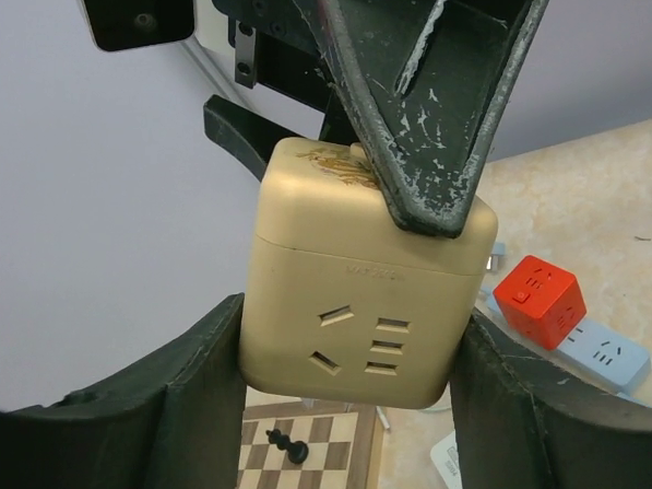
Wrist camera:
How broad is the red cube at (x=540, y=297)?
8.1 centimeters.
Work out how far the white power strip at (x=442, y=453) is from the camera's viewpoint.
45.6 centimeters.
